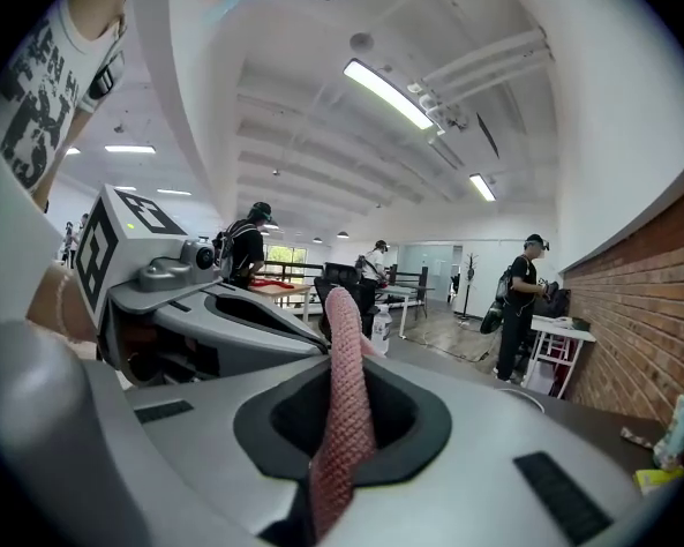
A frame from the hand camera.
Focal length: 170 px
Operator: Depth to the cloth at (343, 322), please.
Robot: The cloth at (343, 322) sits about 105 mm away.
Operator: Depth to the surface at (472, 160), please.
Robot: The surface at (472, 160) sits about 2106 mm away.
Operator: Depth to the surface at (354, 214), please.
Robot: The surface at (354, 214) sits about 5715 mm away.
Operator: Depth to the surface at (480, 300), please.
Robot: The surface at (480, 300) sits about 3978 mm away.
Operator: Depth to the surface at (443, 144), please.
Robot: The surface at (443, 144) sits about 1892 mm away.
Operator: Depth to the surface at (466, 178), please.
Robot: The surface at (466, 178) sits about 3328 mm away.
